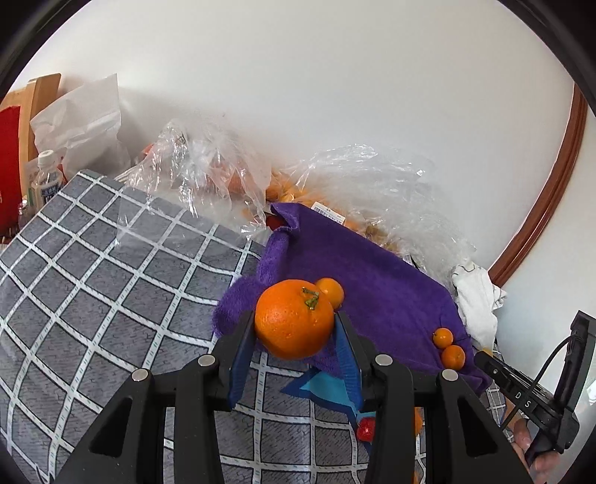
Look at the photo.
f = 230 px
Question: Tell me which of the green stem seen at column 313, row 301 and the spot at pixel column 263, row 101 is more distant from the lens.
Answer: spot at pixel column 263, row 101

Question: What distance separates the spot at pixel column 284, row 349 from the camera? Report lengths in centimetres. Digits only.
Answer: 10.0

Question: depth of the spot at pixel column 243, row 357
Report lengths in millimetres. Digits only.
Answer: 83

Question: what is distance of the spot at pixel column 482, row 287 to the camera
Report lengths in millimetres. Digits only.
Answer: 367

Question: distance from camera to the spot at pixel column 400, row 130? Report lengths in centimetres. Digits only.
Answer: 36.7

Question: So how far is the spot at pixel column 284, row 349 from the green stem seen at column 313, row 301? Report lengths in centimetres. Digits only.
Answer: 2.6

